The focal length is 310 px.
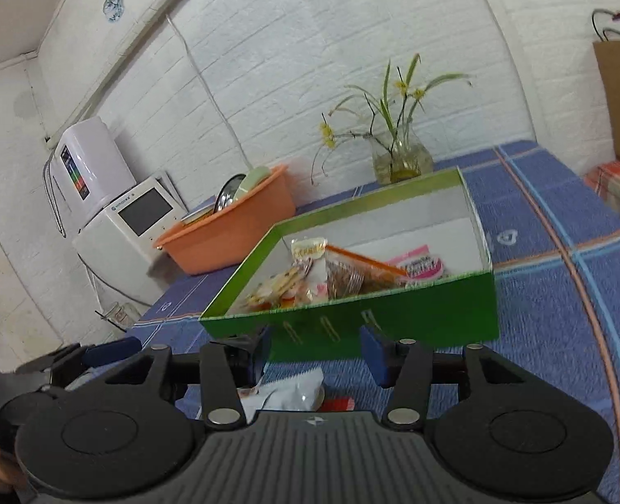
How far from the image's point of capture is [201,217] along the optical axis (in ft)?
2.202

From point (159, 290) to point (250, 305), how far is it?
61.4 centimetres

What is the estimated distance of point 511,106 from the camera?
1.522ft

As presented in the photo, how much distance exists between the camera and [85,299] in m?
0.968

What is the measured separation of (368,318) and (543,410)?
0.569 ft

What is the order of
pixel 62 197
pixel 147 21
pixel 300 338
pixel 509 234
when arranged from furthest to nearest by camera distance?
pixel 62 197
pixel 147 21
pixel 509 234
pixel 300 338

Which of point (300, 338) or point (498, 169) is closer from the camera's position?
point (300, 338)

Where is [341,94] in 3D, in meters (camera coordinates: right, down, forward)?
(0.065, -0.334, 0.587)

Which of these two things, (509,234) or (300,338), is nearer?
(300,338)

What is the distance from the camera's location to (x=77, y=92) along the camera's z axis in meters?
0.799

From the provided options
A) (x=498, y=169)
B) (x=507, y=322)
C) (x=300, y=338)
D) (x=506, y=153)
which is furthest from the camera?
(x=506, y=153)

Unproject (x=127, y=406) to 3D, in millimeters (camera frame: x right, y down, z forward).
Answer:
(-41, 34, 53)

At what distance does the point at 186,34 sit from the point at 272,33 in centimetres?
25.5

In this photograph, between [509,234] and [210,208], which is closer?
[509,234]

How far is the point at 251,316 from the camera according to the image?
262 mm

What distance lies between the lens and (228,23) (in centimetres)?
55.5

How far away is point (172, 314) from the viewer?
0.557m

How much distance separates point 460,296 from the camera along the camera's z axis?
0.184m

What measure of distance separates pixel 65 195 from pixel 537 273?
1206mm

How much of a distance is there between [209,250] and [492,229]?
50.4 centimetres

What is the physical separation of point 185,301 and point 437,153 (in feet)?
1.982

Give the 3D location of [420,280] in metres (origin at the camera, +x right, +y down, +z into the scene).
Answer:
(0.092, 0.024, 0.242)

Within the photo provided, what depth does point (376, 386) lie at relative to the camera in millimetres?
220
